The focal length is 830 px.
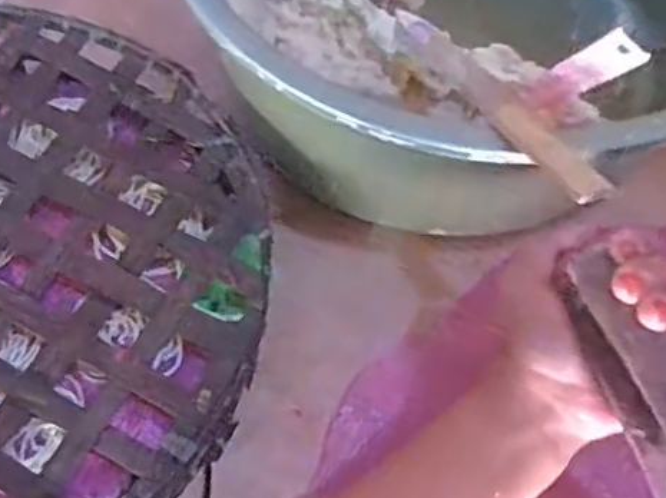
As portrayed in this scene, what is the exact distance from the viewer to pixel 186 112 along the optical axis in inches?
21.90

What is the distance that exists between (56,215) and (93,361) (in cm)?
10.8

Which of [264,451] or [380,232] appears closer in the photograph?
[264,451]

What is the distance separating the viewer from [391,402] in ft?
1.792

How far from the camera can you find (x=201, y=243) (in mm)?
522

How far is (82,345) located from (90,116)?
0.165 meters

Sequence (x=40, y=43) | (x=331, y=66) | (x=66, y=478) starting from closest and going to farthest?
(x=66, y=478) → (x=331, y=66) → (x=40, y=43)

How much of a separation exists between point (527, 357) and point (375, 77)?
203 mm

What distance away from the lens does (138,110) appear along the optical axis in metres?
0.563

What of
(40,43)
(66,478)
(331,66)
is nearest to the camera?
(66,478)

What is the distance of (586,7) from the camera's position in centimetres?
74.6

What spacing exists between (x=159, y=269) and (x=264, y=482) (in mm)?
153

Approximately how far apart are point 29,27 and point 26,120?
7.5 cm

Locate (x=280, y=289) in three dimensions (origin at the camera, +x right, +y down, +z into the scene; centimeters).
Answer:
(-3.7, 2.8, 57.5)

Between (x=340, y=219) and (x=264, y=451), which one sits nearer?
(x=264, y=451)

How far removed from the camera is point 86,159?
55.5 centimetres

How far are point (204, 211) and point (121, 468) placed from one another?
0.180 metres

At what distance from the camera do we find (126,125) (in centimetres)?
56.2

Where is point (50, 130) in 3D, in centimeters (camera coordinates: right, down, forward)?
(-19.4, -8.2, 55.9)

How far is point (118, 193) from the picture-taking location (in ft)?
1.790

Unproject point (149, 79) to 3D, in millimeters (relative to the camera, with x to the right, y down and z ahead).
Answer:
(-126, -116, 570)

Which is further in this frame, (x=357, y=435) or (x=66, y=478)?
(x=357, y=435)

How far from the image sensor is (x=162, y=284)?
1.689ft
